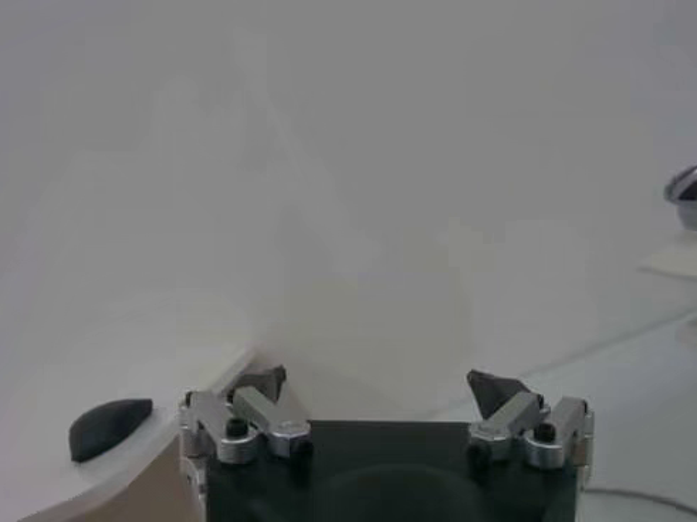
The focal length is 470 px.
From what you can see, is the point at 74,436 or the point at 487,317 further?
the point at 487,317

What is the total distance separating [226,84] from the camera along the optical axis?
0.62 meters

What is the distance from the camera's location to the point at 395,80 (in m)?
0.60

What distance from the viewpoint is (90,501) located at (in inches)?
15.11

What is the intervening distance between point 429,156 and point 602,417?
1.207 ft

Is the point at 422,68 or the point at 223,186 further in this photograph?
the point at 223,186

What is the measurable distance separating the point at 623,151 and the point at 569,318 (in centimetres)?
22.8

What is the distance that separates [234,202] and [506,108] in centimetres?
38.1

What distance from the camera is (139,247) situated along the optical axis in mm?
684

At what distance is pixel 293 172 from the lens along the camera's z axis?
2.086 ft

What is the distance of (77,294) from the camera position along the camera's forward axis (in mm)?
712

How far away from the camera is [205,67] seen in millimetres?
622

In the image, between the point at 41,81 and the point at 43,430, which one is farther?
the point at 43,430

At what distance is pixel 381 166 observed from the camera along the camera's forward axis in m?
0.62

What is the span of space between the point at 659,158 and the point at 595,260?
14.9 cm

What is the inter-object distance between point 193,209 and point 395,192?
28.4 centimetres

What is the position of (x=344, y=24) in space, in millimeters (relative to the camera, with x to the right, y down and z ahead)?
(-5, -299, 592)

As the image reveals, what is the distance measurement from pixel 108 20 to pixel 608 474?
0.78m

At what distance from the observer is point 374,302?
65.8 centimetres

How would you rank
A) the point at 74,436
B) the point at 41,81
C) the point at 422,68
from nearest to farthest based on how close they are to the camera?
the point at 74,436, the point at 422,68, the point at 41,81

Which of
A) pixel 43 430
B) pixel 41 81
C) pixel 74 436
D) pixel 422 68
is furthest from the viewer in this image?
pixel 43 430

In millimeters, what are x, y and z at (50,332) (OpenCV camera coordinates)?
(-463, 111, 731)

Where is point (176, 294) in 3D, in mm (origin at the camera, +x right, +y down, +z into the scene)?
(-252, 49, 692)
